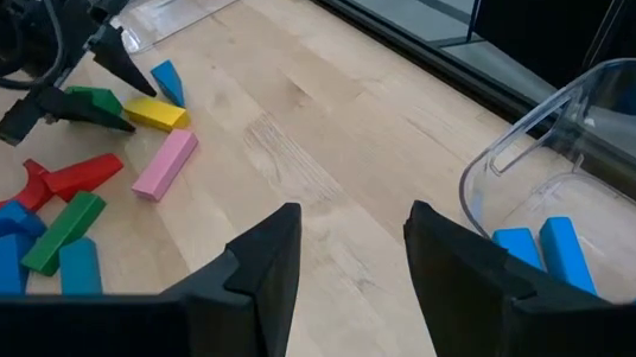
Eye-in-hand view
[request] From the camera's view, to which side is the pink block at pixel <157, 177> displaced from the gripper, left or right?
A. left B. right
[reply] A
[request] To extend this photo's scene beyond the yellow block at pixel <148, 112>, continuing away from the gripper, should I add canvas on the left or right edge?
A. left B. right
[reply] A
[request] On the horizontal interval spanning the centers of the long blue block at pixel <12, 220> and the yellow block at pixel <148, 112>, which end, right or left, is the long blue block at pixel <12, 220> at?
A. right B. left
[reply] B
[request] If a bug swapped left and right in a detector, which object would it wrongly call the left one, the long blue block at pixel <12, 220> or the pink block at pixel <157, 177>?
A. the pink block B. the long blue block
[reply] A
